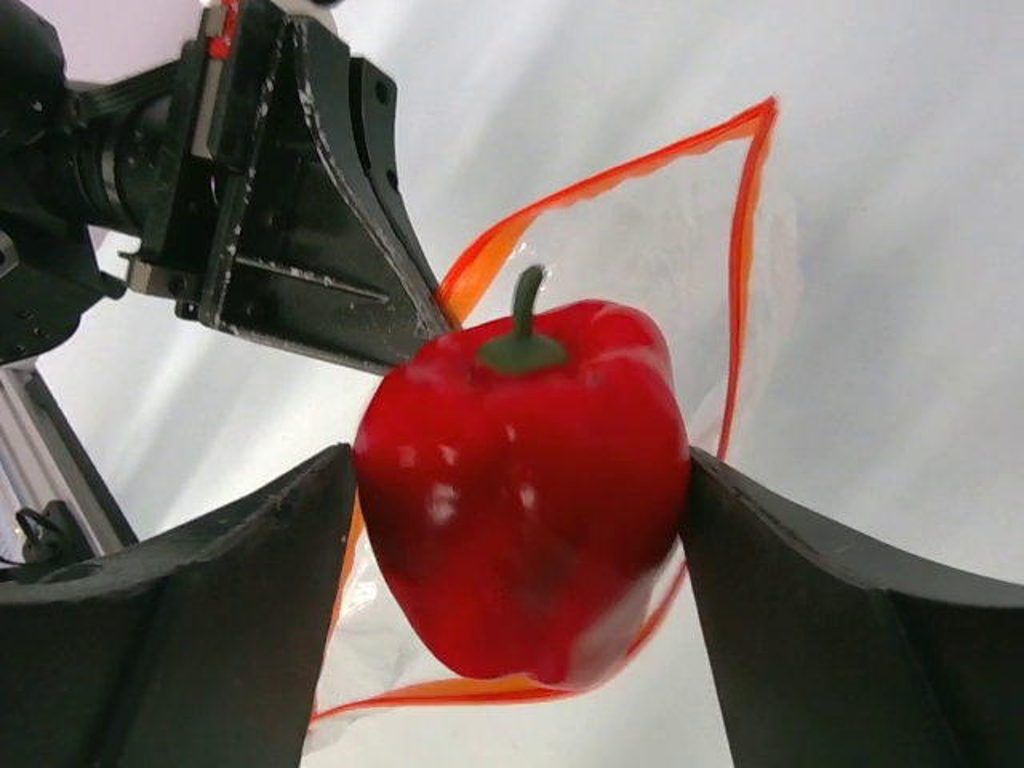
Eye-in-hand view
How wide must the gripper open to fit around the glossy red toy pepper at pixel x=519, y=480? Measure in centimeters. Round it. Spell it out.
Seven centimetres.

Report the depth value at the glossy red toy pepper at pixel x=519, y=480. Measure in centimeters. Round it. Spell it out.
Twelve centimetres.

